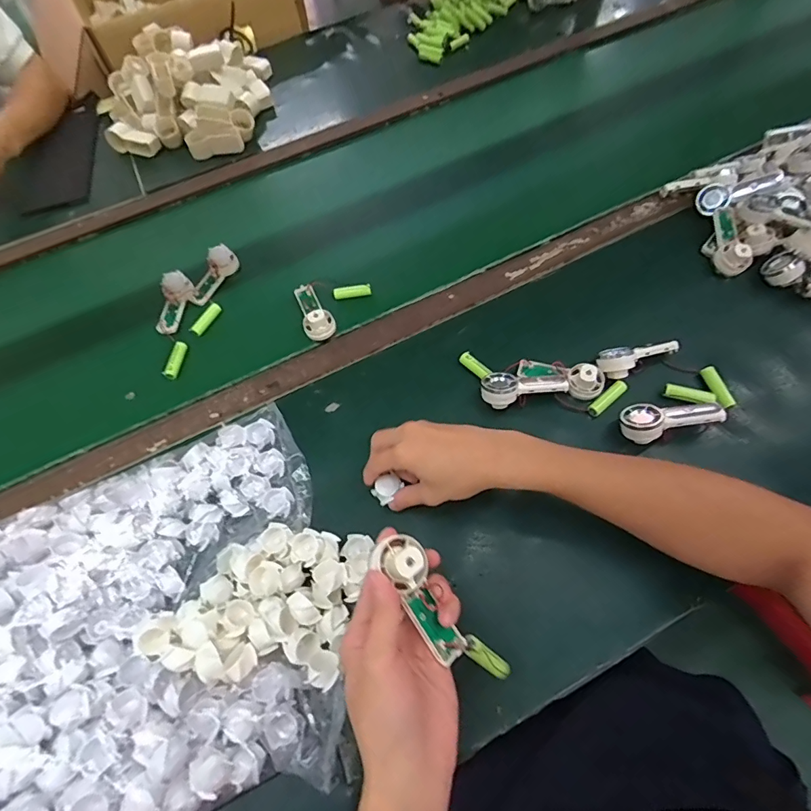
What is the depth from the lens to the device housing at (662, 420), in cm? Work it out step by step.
Opposite edges: (618, 420), (726, 420)
Actual size across the line of sight: about 11.0 cm
Apparent size = 726 - 618 = 108 px
Focal length: about 460 px
Distance = focal length * actual size / apparent size = 460 * 11.0 / 108 = 46.9 cm
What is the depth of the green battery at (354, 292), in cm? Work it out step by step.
Opposite edges: (332, 295), (371, 289)
Actual size across the line of sight: about 5.3 cm
Apparent size = sqrt((371 - 332)^2 + (295 - 289)^2) = 39 px
Distance = focal length * actual size / apparent size = 460 * 5.3 / 39 = 62.5 cm
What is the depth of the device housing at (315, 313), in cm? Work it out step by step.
Opposite edges: (295, 288), (329, 339)
Actual size across the line of sight: about 8.0 cm
Apparent size = sqrt((329 - 295)^2 + (339 - 288)^2) = 61 px
Distance = focal length * actual size / apparent size = 460 * 8.0 / 61 = 60.3 cm
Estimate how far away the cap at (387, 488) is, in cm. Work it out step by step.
Opposite edges: (401, 479), (380, 504)
Actual size across the line of sight: about 3.3 cm
Apparent size = sqrt((401 - 380)^2 + (504 - 479)^2) = 33 px
Distance = focal length * actual size / apparent size = 460 * 3.3 / 33 = 46.0 cm
